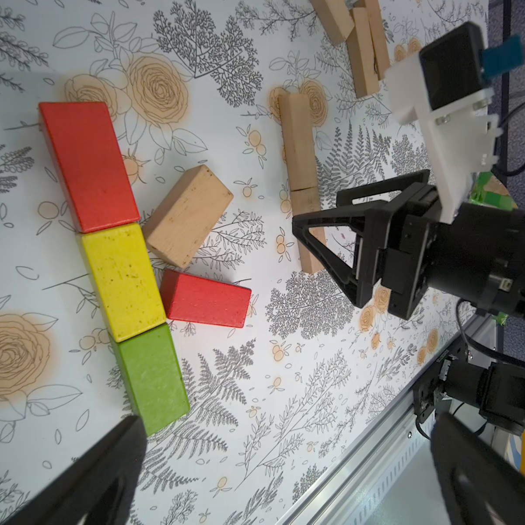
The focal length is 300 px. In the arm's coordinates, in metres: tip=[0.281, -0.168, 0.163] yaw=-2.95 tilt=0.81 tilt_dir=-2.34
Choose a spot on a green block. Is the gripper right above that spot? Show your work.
Green block: pixel (146, 358)
Where the gripper would land: (162, 342)
Offset right in the image ≈ -0.010 m
Offset up in the image ≈ -0.007 m
Image right, in the arm's axes = (cos(yaw), sin(yaw)) = (cos(-2.95), sin(-2.95)) = (-0.982, -0.190)
Image up, in the arm's axes = (-sin(yaw), cos(yaw)) = (0.190, -0.982)
Move = offset right × image right + offset up × image up = -0.010 × (-0.982, -0.190) + (-0.007) × (0.190, -0.982) = (0.008, 0.009) m
New position = tip + move = (0.281, -0.168) + (0.008, 0.009) = (0.289, -0.159) m
Distance to move = √(0.008² + 0.009²) = 0.012 m
Lined up (within 0.02 m)? 0.012 < 0.02, so yes
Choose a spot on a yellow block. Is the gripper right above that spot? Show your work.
Yellow block: pixel (114, 246)
Where the gripper would land: (162, 342)
Offset right in the image ≈ -0.026 m
Offset up in the image ≈ 0.055 m
Image right, in the arm's axes = (cos(yaw), sin(yaw)) = (cos(-2.95), sin(-2.95)) = (-0.982, -0.190)
Image up, in the arm's axes = (-sin(yaw), cos(yaw)) = (0.190, -0.982)
Move = offset right × image right + offset up × image up = -0.026 × (-0.982, -0.190) + 0.055 × (0.190, -0.982) = (0.036, -0.049) m
New position = tip + move = (0.281, -0.168) + (0.036, -0.049) = (0.317, -0.217) m
Distance to move = √(0.036² + (-0.049)²) = 0.061 m
Lined up (within 0.02 m)? 0.061 ≥ 0.02, so no
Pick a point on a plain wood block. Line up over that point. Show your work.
Plain wood block: pixel (187, 214)
Where the gripper would land: (162, 342)
Offset right in the image ≈ 0.015 m
Offset up in the image ≈ 0.074 m
Image right, in the arm's axes = (cos(yaw), sin(yaw)) = (cos(-2.95), sin(-2.95)) = (-0.982, -0.190)
Image up, in the arm's axes = (-sin(yaw), cos(yaw)) = (0.190, -0.982)
Move = offset right × image right + offset up × image up = 0.015 × (-0.982, -0.190) + 0.074 × (0.190, -0.982) = (-0.001, -0.076) m
New position = tip + move = (0.281, -0.168) + (-0.001, -0.076) = (0.280, -0.244) m
Distance to move = √((-0.001)² + (-0.076)²) = 0.076 m
Lined up before moving (within 0.02 m)? 0.076 ≥ 0.02, so no
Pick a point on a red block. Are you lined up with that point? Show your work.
Red block: pixel (76, 124)
Where the gripper would land: (162, 342)
Offset right in the image ≈ -0.041 m
Offset up in the image ≈ 0.112 m
Image right, in the arm's axes = (cos(yaw), sin(yaw)) = (cos(-2.95), sin(-2.95)) = (-0.982, -0.190)
Image up, in the arm's axes = (-sin(yaw), cos(yaw)) = (0.190, -0.982)
Move = offset right × image right + offset up × image up = -0.041 × (-0.982, -0.190) + 0.112 × (0.190, -0.982) = (0.062, -0.102) m
New position = tip + move = (0.281, -0.168) + (0.062, -0.102) = (0.343, -0.270) m
Distance to move = √(0.062² + (-0.102)²) = 0.119 m
Lined up (within 0.02 m)? 0.119 ≥ 0.02, so no
